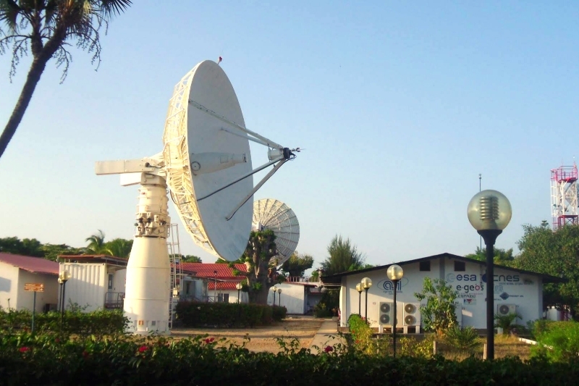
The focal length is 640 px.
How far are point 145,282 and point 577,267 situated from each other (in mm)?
36567

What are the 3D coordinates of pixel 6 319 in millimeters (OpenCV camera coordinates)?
(-10428, 4647, 23750)

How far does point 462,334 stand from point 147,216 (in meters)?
12.3

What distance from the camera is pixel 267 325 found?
40.6 m

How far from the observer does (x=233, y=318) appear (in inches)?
1442

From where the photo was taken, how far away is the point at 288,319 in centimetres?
5247

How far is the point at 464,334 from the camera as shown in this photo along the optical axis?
2169 cm

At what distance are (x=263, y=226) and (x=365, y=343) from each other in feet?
109

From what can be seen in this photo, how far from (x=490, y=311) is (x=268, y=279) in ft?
132

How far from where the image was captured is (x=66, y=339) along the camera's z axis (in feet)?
30.0

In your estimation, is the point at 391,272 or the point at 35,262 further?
the point at 35,262

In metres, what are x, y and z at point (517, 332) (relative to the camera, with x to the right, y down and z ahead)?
(10.44, 6.38, 29.42)

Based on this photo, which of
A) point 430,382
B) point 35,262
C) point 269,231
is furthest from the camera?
point 269,231

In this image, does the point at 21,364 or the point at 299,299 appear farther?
the point at 299,299

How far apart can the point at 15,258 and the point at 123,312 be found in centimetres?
1259

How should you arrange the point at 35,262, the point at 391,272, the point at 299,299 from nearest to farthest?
the point at 391,272 → the point at 35,262 → the point at 299,299

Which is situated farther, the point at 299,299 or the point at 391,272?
the point at 299,299

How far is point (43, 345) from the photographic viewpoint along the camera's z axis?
8.44m

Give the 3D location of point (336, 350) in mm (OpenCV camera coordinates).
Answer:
(635, 2147, 8758)

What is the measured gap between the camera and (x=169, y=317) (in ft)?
89.2

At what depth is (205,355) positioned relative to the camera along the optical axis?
7918 millimetres

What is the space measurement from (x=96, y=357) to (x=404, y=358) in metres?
3.79

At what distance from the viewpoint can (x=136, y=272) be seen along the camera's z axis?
24.6m
